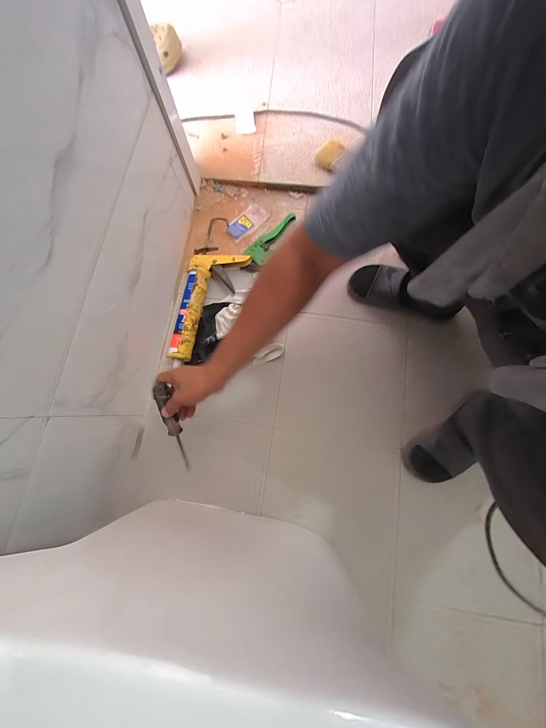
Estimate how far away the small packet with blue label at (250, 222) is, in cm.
67.8
